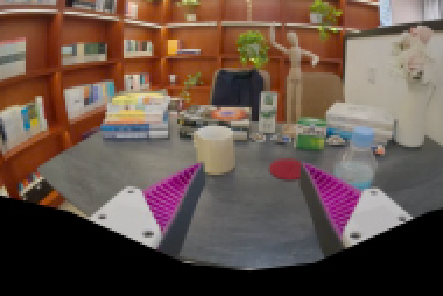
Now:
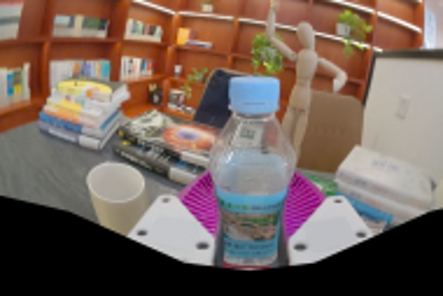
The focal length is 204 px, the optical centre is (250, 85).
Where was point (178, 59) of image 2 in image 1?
[171, 68]
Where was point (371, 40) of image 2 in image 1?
[343, 23]
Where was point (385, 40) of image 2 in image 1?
[356, 21]
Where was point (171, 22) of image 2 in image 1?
[159, 35]
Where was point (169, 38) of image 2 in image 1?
[160, 51]
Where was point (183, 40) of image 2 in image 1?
[173, 51]
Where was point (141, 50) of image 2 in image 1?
[137, 65]
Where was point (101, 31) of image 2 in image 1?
[101, 54]
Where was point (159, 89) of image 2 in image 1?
hidden
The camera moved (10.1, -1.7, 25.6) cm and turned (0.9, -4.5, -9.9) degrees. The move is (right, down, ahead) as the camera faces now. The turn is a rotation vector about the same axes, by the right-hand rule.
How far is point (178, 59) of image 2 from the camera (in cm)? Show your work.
Match in image 1: (171, 68)
Lens distortion: too large to triangulate
Estimated depth ≈ 259.9 cm
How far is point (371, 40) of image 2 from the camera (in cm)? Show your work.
Match in image 1: (343, 23)
Lens distortion: too large to triangulate
Estimated depth ≈ 200.1 cm
